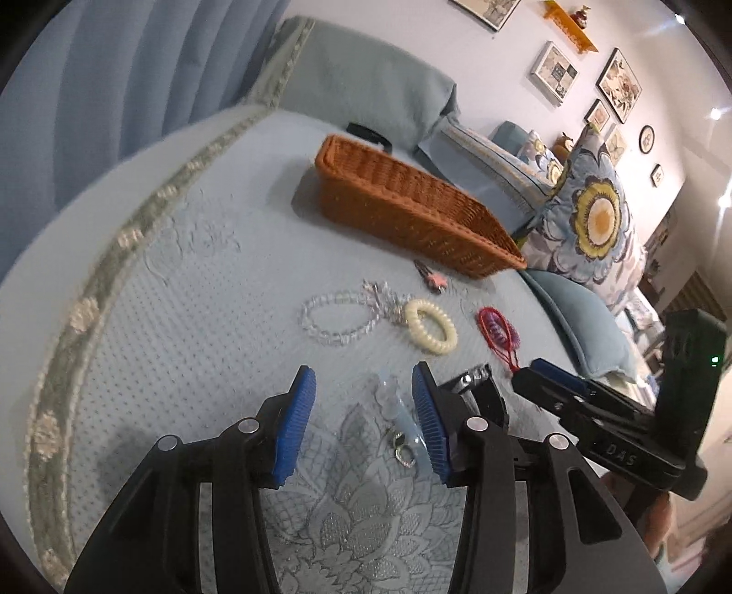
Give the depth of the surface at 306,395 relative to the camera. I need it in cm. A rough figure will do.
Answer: Close to 11 centimetres.
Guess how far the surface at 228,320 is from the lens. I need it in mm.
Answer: 167 millimetres, roughly.
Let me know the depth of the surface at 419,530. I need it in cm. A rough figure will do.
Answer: 12 centimetres, roughly.
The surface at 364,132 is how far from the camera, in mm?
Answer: That's 929 millimetres.
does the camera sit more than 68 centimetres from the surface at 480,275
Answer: No
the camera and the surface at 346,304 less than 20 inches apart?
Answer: Yes
